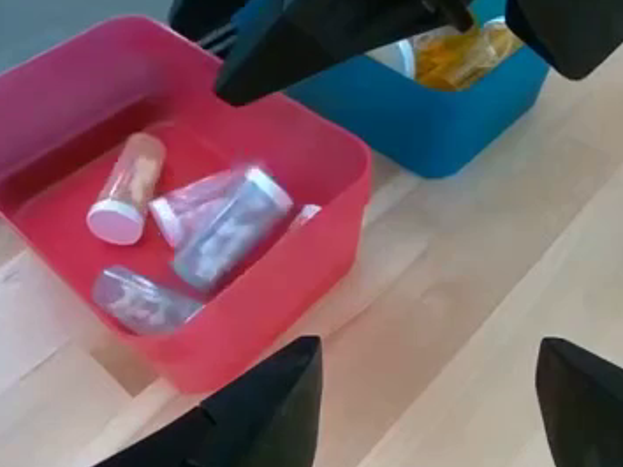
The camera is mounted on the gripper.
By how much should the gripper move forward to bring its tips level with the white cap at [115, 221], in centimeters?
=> About 18.4cm.
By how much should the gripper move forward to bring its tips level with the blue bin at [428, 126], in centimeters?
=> About 21.1cm.
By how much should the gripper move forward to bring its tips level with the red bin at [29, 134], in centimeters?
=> About 20.5cm.
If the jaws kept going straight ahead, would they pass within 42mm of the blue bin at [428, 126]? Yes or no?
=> Yes.
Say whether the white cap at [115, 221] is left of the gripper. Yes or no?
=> Yes.
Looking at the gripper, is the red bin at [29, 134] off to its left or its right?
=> Left.
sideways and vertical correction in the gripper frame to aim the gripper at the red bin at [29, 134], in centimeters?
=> 19.2cm left; 2.3cm up.
